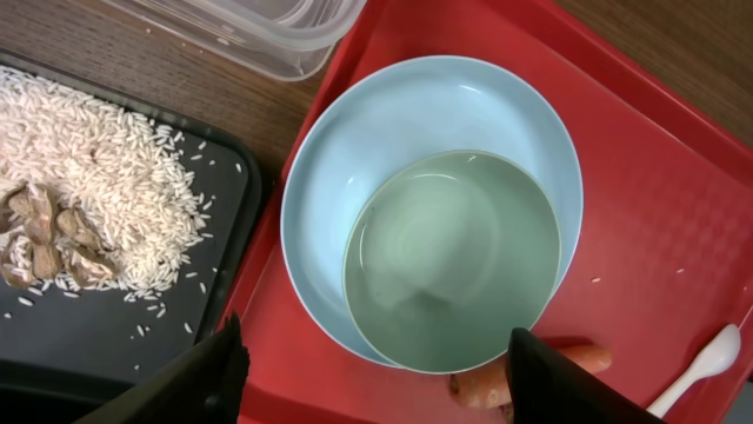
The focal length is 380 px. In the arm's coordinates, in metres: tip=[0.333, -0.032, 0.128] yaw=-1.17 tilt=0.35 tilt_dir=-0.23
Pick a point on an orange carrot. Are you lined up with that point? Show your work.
Orange carrot: pixel (479, 388)
Going straight down, the gripper lands at: (327, 231)
Error right in the image ≈ 0.089 m
Error up in the image ≈ -0.096 m
Image right, in the arm's axes = (cos(yaw), sin(yaw)) = (cos(-1.17), sin(-1.17)) = (0.390, -0.921)
Image up, in the arm's axes = (-sin(yaw), cos(yaw)) = (0.921, 0.390)
Move = error right × image right + error up × image up = 0.089 × (0.390, -0.921) + (-0.096) × (0.921, 0.390) = (-0.054, -0.119) m
Goal = tip + move = (0.333, -0.032) + (-0.054, -0.119) = (0.279, -0.151) m
Length of the move = √((-0.054)² + (-0.119)²) = 0.131 m
Lined up (within 0.02 m)? 0.131 ≥ 0.02, so no
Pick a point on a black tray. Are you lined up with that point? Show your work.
Black tray: pixel (72, 353)
Going straight down, the gripper lands at: (327, 231)
Error right in the image ≈ -0.142 m
Error up in the image ≈ -0.065 m
Image right, in the arm's axes = (cos(yaw), sin(yaw)) = (cos(-1.17), sin(-1.17)) = (0.390, -0.921)
Image up, in the arm's axes = (-sin(yaw), cos(yaw)) = (0.921, 0.390)
Move = error right × image right + error up × image up = -0.142 × (0.390, -0.921) + (-0.065) × (0.921, 0.390) = (-0.115, 0.105) m
Goal = tip + move = (0.333, -0.032) + (-0.115, 0.105) = (0.218, 0.073) m
Length of the move = √((-0.115)² + 0.105²) = 0.156 m
Lined up (within 0.02 m)? 0.156 ≥ 0.02, so no
